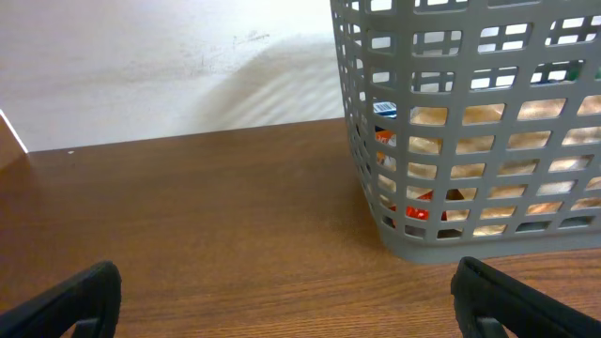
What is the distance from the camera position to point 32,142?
0.630 m

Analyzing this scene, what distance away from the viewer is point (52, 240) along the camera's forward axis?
385 mm

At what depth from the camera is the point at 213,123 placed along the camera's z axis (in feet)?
2.050

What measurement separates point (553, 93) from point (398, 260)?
194 millimetres

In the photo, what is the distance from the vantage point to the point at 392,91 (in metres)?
0.205

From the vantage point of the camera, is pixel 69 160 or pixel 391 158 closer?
pixel 391 158

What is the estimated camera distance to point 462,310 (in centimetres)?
9.0

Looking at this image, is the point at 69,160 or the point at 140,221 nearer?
the point at 140,221

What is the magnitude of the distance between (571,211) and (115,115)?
713mm

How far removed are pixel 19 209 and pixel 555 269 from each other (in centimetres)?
68.5

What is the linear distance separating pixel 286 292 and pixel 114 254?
216 mm

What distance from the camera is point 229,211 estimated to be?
0.401 meters

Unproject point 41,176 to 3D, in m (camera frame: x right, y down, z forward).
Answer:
(-0.467, 0.011, 0.543)

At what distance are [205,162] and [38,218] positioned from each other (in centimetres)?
24.4

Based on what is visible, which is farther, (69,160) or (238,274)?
(69,160)

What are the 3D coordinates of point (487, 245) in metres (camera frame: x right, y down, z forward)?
(0.177, 0.072, 0.287)

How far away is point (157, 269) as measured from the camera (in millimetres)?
328

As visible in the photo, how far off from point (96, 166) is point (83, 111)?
0.135 metres

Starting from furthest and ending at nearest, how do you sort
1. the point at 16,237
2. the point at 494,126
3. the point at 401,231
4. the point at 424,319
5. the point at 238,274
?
the point at 16,237 > the point at 238,274 > the point at 401,231 > the point at 424,319 > the point at 494,126

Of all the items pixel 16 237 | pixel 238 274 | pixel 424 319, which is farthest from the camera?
pixel 16 237

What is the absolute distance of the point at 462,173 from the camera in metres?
0.238

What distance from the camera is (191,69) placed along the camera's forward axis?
0.564 meters

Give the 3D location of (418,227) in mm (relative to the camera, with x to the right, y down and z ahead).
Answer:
(104, 52, 271)
